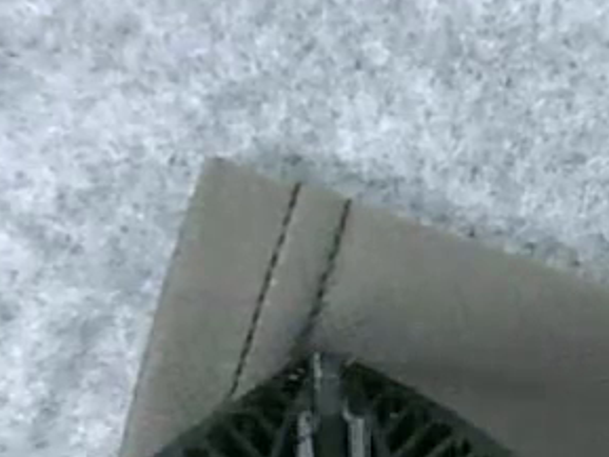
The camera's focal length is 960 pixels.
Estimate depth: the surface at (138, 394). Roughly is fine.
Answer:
13 cm
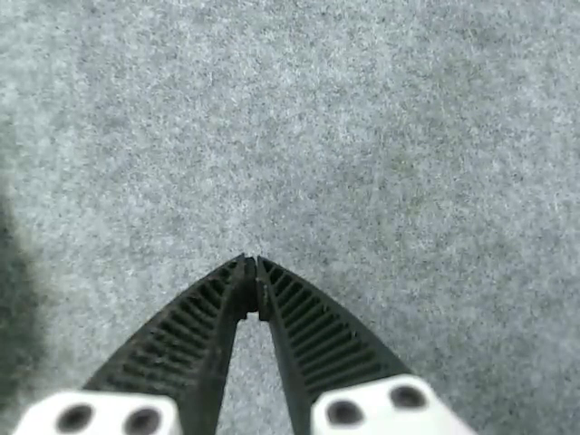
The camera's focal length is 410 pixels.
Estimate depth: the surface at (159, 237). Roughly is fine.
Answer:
16 cm
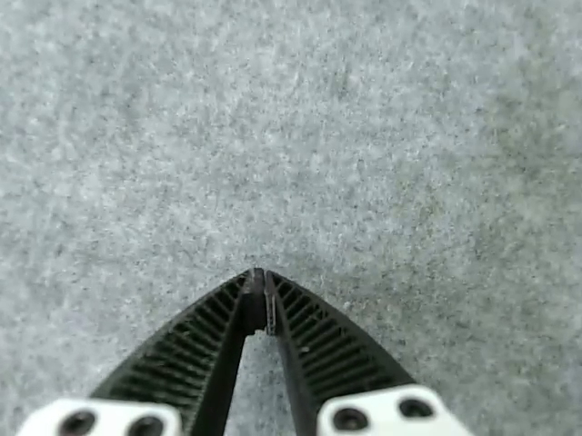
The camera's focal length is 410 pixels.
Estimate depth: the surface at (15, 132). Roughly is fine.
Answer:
15 cm
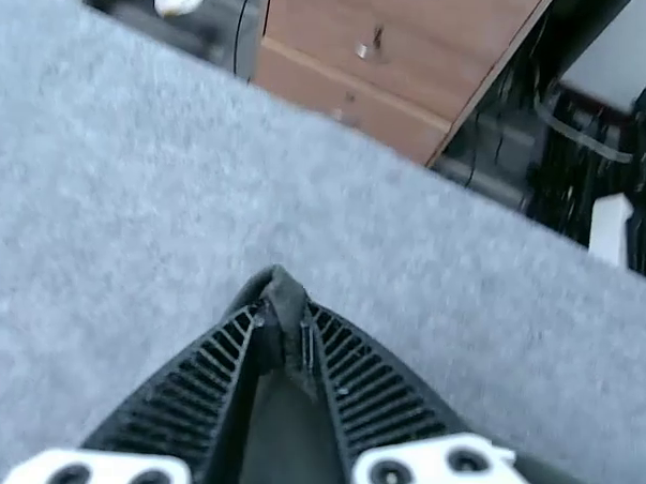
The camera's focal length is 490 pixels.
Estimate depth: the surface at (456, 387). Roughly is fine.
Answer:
29 cm
